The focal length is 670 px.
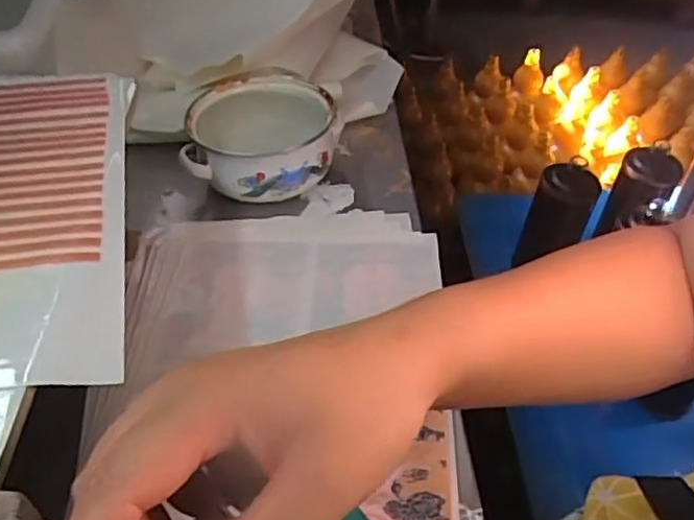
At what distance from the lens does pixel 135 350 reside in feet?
1.60

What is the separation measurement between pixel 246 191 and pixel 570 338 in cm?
36.0

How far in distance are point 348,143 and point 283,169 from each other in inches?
4.83

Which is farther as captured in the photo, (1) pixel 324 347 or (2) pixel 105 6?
(2) pixel 105 6

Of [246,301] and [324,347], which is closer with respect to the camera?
[324,347]

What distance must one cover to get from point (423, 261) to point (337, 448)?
1.125 feet

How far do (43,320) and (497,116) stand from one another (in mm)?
1309

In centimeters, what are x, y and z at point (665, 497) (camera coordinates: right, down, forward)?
(22.3, 16.6, 46.7)

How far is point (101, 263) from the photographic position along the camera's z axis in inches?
14.56

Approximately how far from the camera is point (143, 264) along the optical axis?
1.853 ft

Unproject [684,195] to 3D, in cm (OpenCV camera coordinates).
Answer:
(47.2, -9.0, 93.7)

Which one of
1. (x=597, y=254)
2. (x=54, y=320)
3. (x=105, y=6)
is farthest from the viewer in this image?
(x=105, y=6)

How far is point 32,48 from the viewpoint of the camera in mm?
572

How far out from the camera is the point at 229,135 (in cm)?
65.9

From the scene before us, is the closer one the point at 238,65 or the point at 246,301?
the point at 246,301

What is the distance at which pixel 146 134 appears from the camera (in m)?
0.68

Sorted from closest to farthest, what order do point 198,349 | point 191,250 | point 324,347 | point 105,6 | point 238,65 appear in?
point 324,347 < point 198,349 < point 191,250 < point 238,65 < point 105,6

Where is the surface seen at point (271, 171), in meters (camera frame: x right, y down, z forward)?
(-0.066, -0.077, 0.585)

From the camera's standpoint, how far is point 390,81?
0.77 metres

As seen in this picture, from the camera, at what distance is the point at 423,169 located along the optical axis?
4.449 ft

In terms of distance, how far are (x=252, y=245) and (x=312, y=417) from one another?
359mm

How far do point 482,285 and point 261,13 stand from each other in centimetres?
58.8

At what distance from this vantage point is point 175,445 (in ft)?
0.67
